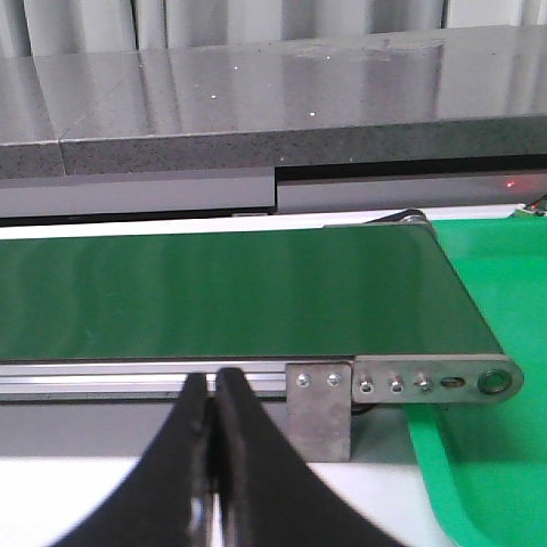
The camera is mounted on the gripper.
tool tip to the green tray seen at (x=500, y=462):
10.0 inches
